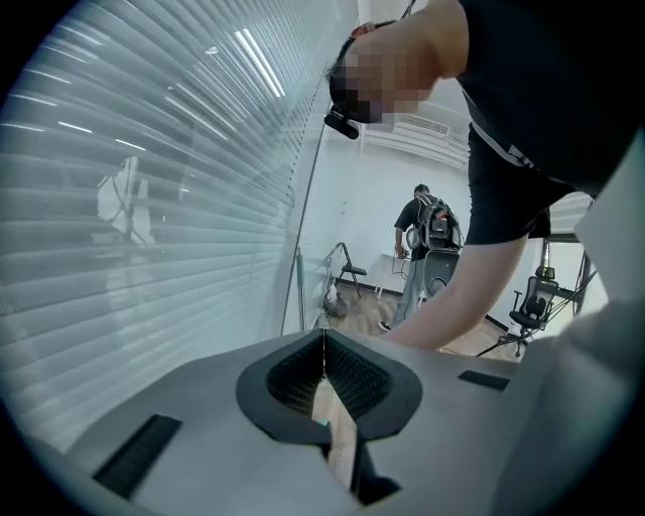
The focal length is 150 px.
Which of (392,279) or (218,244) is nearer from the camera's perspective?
(218,244)

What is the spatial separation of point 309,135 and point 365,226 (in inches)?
96.97

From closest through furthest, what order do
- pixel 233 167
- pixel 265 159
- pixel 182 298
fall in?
pixel 182 298 → pixel 233 167 → pixel 265 159

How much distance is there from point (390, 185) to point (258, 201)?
119.61 inches

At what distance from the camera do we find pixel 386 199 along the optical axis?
264.5 cm

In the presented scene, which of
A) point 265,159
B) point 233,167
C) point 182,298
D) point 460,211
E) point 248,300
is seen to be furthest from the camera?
point 460,211

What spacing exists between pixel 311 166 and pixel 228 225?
0.377 metres

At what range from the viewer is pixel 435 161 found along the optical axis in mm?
2483

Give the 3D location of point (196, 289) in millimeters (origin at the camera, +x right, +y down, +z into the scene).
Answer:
(-184, 47, 184)

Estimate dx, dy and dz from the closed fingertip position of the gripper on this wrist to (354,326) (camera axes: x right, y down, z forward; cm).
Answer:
(31.5, 62.4, 131.2)

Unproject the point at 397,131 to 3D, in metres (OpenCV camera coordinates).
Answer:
(1.363, -2.279, 2.101)

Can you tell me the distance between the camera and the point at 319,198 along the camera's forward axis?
665 millimetres

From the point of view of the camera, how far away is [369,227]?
269.4 centimetres

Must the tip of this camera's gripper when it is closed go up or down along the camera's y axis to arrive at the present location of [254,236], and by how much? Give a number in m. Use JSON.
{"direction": "up", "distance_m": 0.098}

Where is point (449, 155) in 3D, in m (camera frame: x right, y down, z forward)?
(2.408, -1.926, 2.027)

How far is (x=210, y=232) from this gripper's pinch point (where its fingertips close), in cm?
20.9

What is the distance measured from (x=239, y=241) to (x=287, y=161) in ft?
0.751

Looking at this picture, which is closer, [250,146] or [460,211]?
[250,146]

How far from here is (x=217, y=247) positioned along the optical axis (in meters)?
0.211

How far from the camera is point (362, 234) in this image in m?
2.710

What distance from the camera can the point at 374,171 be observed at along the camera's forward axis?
8.657 feet

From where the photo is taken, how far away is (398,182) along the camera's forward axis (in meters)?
2.608

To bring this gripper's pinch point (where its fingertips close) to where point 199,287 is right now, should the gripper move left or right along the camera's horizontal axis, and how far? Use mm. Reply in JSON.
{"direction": "left", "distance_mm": 191}

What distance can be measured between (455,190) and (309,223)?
11.924ft

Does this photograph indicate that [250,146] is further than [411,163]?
No

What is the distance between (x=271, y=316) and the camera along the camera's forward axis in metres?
0.461

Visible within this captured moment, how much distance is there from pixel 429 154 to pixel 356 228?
208.0cm
